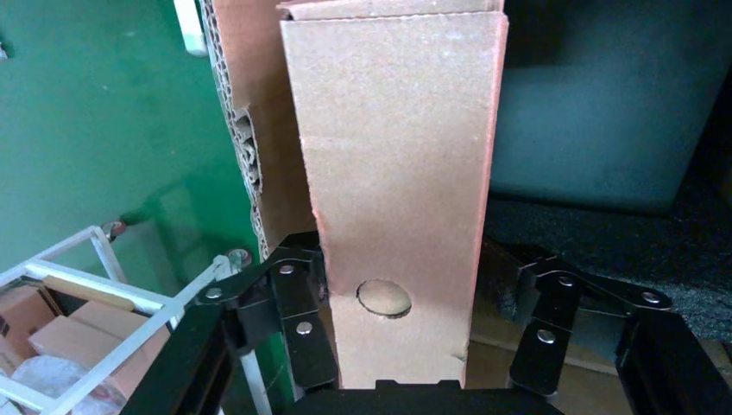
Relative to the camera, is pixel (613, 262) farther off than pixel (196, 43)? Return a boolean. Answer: false
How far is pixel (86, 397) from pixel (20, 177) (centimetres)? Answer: Somewhere around 150.0 centimeters.
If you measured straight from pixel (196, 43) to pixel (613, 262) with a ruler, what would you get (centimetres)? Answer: Somewhere around 112.8 centimeters.
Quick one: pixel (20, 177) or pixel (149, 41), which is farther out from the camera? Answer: The farther one is pixel (20, 177).
